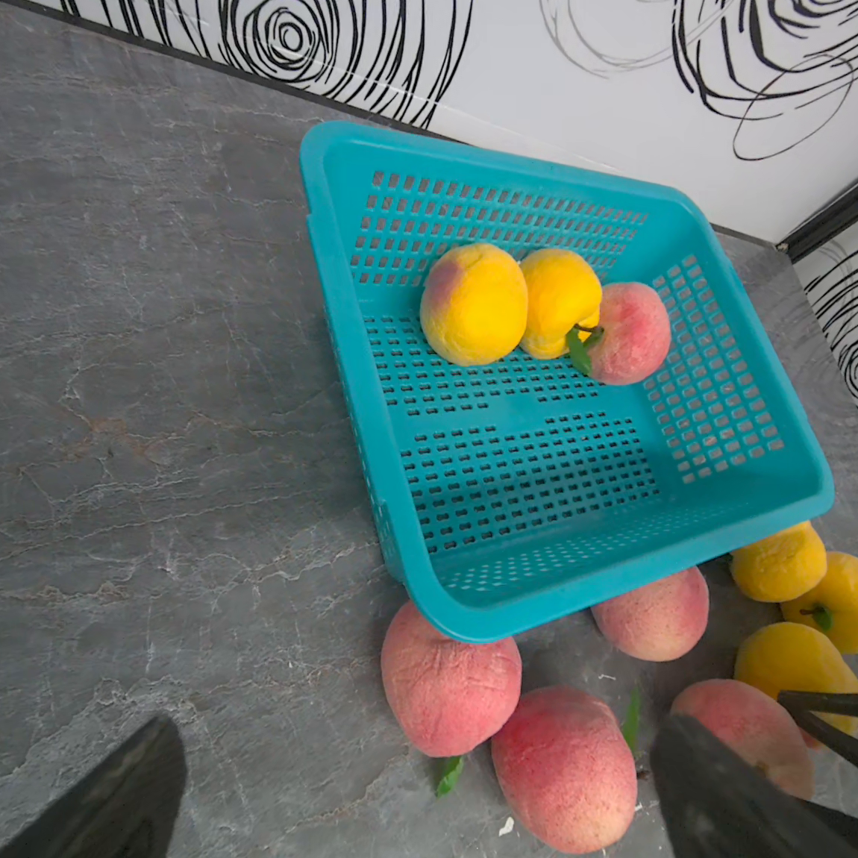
<question>How far left or right of the fingertips is the pink peach at (653, 620)?
(A) left by 14.6 cm (B) right by 14.6 cm</question>
<answer>B</answer>
<question>Exercise: find the lateral displacement from the fingertips to the blushed peach at (563, 759).
(A) left by 7.3 cm (B) right by 7.3 cm</question>
<answer>B</answer>
<question>How far forward, along the gripper's axis, is the blushed peach at (563, 759) from the tips of the jaws?
(A) 9.6 cm (B) 5.6 cm</question>
<answer>A</answer>
<question>whats the distance gripper tips -> the teal basket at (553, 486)
(A) 54.4 cm (B) 30.9 cm</question>
<answer>B</answer>
